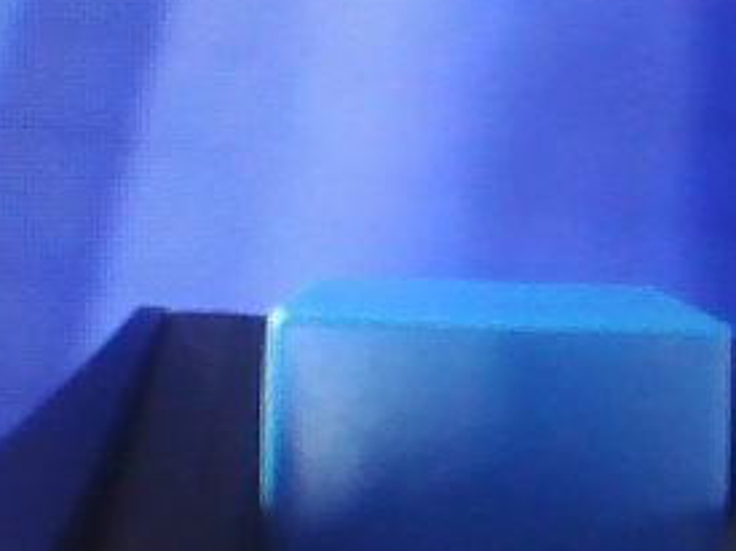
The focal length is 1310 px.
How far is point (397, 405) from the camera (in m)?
0.093
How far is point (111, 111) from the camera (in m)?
0.315
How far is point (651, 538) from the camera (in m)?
0.095
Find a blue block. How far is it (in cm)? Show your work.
Location: (496, 461)
Edges: (268, 531), (720, 534)
Apparent size = sqrt((720 - 268)**2 + (534 - 531)**2) = 452 px
Actual size ~ 3.2 cm
Distance = focal length * actual size / apparent size = 1310 * 3.2 / 452 = 9.3 cm
